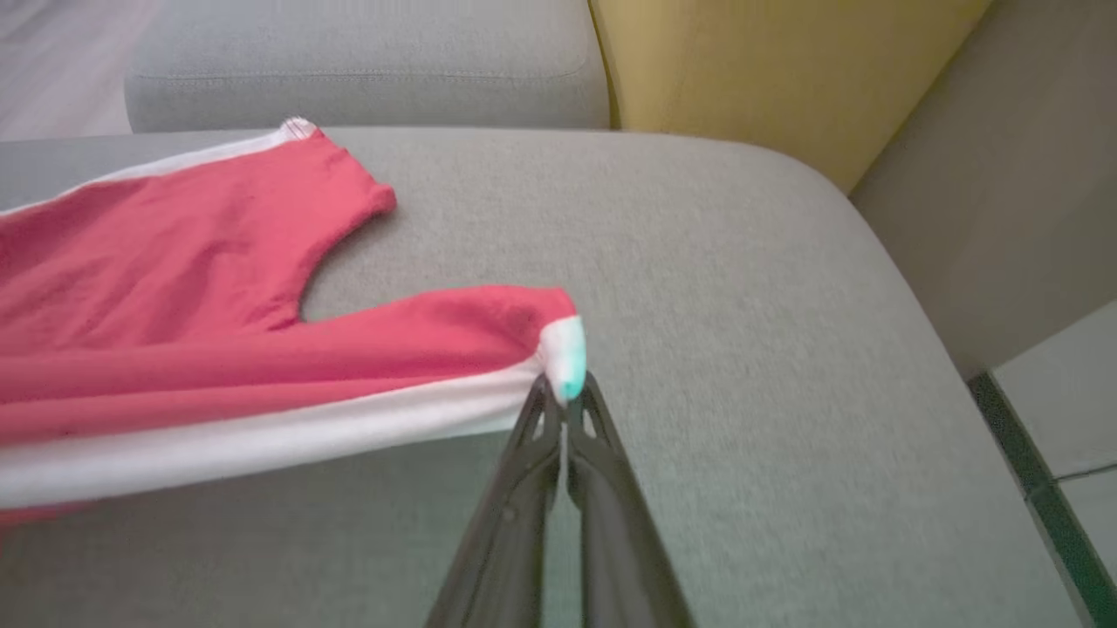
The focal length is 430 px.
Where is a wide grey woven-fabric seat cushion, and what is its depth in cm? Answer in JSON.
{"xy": [246, 62], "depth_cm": 44.4}
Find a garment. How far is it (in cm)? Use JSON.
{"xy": [176, 386], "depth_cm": 18.1}
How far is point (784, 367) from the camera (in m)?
0.249
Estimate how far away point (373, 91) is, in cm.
45.9
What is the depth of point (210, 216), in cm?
25.6
